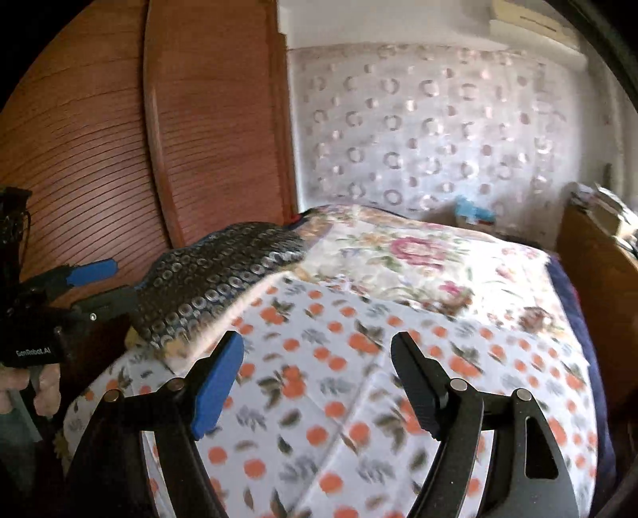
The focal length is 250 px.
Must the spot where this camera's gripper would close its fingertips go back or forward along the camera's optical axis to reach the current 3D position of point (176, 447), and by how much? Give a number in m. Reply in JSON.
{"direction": "back", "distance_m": 0.082}

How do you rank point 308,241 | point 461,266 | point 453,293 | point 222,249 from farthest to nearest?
point 308,241, point 461,266, point 453,293, point 222,249

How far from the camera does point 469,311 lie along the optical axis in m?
0.628

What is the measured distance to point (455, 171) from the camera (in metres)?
1.531

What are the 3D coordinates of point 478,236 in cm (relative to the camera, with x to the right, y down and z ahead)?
(81.3, -19.8, 106.8)

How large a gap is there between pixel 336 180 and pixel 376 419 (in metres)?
2.099

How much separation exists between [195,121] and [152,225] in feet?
1.361

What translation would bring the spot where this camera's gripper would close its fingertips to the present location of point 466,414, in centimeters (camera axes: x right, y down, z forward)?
(4.4, 0.5, -7.2)

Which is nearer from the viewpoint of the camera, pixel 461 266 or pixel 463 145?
pixel 461 266

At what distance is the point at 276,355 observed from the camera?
273mm

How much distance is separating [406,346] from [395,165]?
76.85 inches

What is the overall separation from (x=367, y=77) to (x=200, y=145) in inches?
58.51

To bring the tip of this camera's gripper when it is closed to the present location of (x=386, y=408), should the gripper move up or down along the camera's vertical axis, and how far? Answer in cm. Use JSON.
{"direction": "down", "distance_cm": 8.8}

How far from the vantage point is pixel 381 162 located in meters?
1.791

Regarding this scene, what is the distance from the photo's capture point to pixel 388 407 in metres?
0.208

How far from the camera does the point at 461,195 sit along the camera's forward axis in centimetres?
159.4

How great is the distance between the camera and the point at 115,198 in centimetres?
56.2

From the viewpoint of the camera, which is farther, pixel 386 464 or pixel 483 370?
pixel 483 370

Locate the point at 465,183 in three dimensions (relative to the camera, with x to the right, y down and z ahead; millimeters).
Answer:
(1093, -680, 1537)

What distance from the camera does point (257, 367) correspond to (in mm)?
259

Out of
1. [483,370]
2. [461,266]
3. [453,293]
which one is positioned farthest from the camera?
[461,266]

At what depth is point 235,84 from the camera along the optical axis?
0.797 meters

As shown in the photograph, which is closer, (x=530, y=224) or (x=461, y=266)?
(x=461, y=266)

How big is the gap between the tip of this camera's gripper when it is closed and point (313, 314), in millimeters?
201

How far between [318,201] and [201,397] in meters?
2.309

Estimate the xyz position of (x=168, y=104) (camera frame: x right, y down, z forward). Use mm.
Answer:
(-508, -584, 591)

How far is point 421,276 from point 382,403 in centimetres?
67.8
